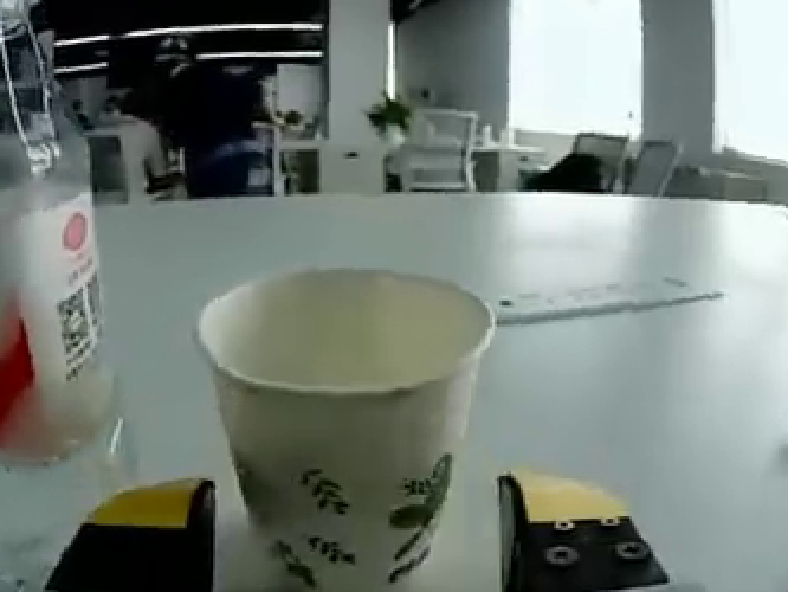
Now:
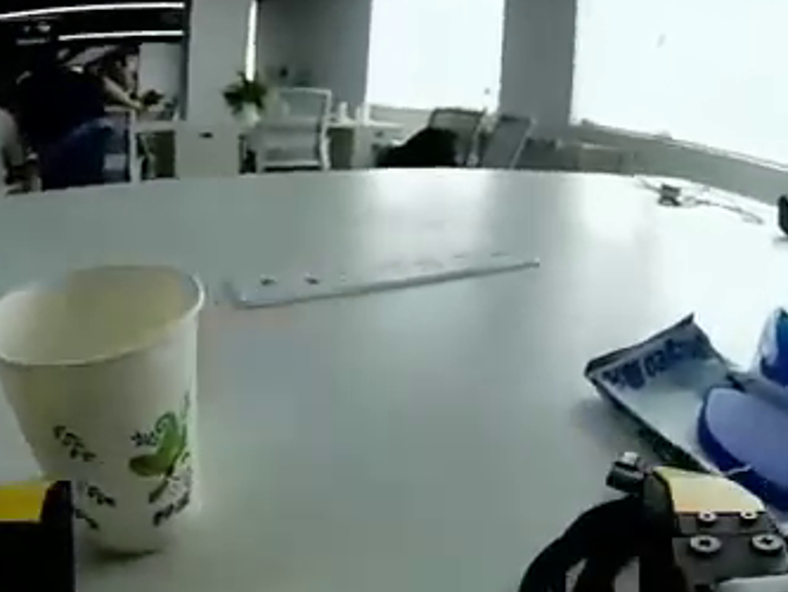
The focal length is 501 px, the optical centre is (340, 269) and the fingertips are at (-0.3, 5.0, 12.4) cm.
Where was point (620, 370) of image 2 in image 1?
out of view
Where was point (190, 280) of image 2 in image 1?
[470, 297]
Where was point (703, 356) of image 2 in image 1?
out of view
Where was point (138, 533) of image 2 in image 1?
out of view
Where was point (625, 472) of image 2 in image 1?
out of view
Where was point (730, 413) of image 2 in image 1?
out of view
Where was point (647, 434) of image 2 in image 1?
out of view
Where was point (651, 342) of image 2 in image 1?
out of view
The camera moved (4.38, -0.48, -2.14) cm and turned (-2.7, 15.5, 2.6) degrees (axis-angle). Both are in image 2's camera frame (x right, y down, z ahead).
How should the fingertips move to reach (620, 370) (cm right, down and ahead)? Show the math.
Same point in image 1: out of view, so can't triangulate
Depth by eye ≈ 23.8 cm
Right of the camera ≈ 15.3 cm
Down from the camera ≈ 5.5 cm
From the fingertips = (right, down, depth) - fingertips = (15.3, 5.5, 23.8) - (-0.3, 5.0, 12.4) = (15.6, 0.5, 11.4) cm
Would closing now pinch that exact spot? no
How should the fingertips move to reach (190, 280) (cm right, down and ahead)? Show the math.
Same point in image 1: (470, 297)
Lens distortion: small
Without the rotation = (470, 297) rotated by (2.7, -15.5, -2.6) degrees = (332, 270)
Parallax in x = 332 - 190 = 142 px
Pixels from centre = 332 - 340 = -8 px
Depth = (focal length · move right - pixels from centre · move ahead) / parallax = (501 · 4.38 - (-8) · (-2.14)) / 142 = (2194.38 - 17.12) / 142 = 2177.26 / 142 = 15.3 cm
Right of the camera = (x - centre x) · depth / focal length = (190 - 340) · 15.3 / 501 = -4.6 cm
Down from the camera = (y - centre y) · depth / focal length = (280 - 269) · 15.3 / 501 = 0.3 cm
From the fingertips = (right, down, depth) - fingertips = (-4.6, 0.3, 15.3) - (-0.3, 5.0, 12.4) = (-4.3, -4.7, 2.9) cm
Would closing now pinch that exact spot? no
